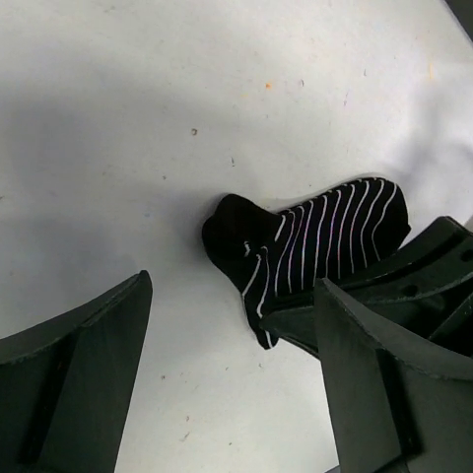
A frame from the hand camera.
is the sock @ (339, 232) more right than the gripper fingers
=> Yes
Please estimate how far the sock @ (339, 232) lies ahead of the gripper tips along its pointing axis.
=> 76 mm
